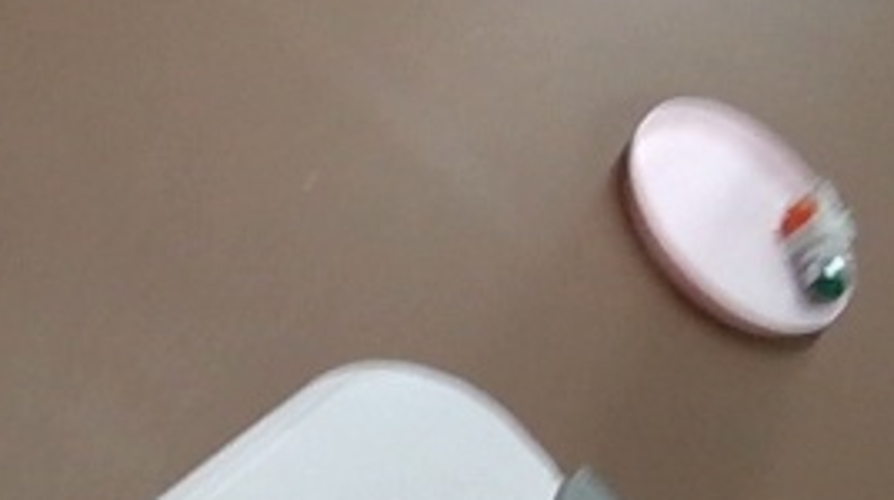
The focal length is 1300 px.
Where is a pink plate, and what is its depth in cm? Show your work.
Position in the image: (708, 181)
Edges: (640, 123), (836, 318)
Span in the image = √((836 - 640)² + (318 - 123)²) = 276 px
True span ≈ 18.4 cm
Distance from the camera = focal length · true span / span in the image = 1300 · 18.4 / 276 = 86.7 cm
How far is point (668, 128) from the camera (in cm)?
88.5
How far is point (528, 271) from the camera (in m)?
0.756
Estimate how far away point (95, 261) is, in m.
0.612
